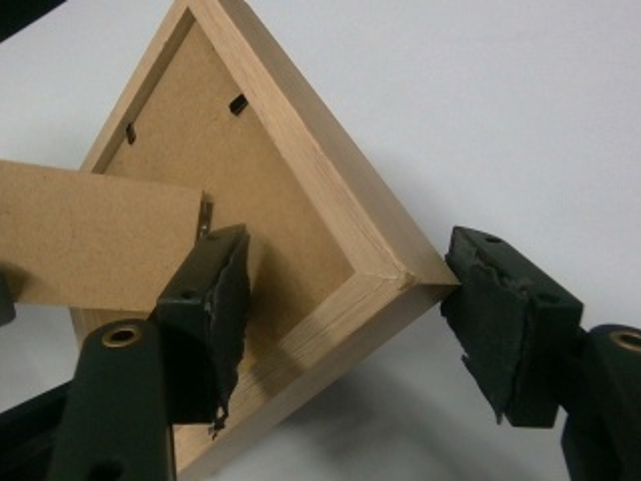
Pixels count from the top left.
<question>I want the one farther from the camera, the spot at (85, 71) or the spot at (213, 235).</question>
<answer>The spot at (85, 71)</answer>
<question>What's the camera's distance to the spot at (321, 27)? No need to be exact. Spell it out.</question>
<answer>Thirty centimetres</answer>
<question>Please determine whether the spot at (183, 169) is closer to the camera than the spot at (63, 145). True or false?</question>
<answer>True</answer>
